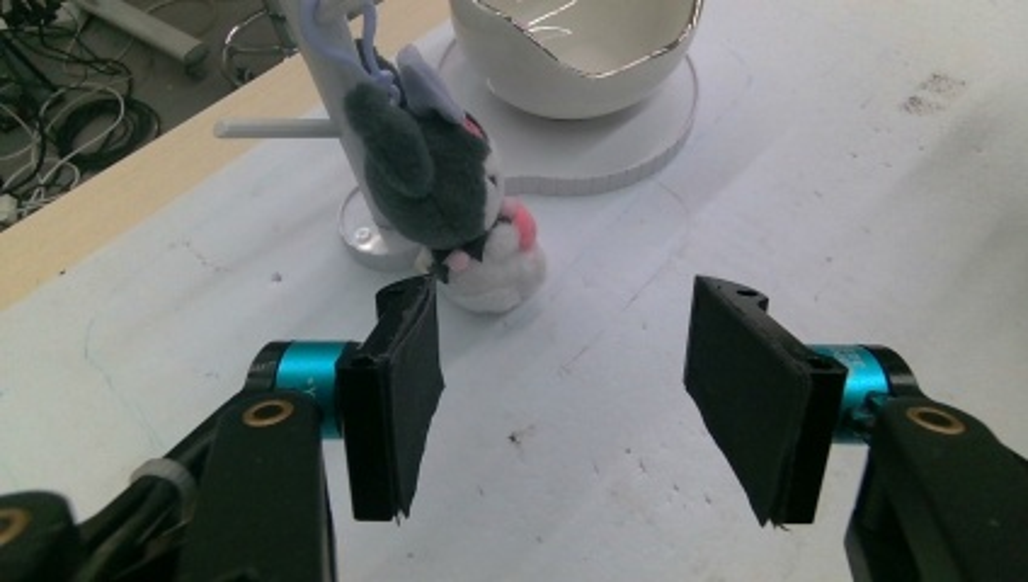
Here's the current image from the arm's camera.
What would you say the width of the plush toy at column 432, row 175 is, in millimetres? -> 50 mm
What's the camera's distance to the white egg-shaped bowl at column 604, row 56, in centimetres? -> 31.2 cm
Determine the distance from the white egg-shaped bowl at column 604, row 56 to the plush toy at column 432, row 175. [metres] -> 0.175 m
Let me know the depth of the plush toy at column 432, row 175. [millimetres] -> 193 mm
